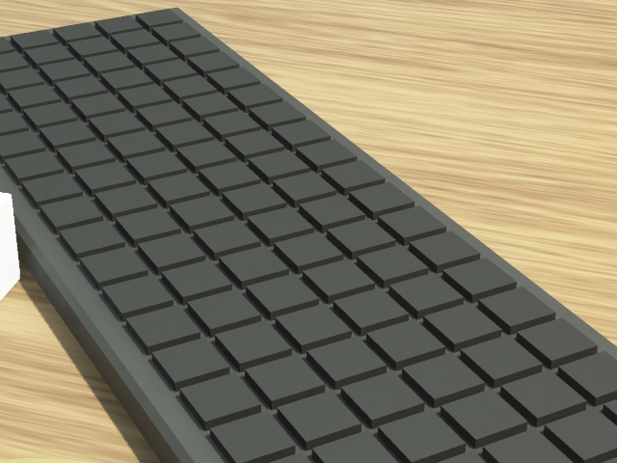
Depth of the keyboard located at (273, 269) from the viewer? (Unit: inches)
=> 16.1 in
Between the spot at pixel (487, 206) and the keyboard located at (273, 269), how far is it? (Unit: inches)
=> 4.2 in
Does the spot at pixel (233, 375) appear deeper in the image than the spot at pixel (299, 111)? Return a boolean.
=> false
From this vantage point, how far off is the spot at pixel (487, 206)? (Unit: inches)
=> 18.9 in
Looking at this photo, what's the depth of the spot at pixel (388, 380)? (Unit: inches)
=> 14.2 in
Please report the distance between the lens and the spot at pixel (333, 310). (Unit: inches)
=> 15.6 in
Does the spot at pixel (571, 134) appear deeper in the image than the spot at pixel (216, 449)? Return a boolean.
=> true
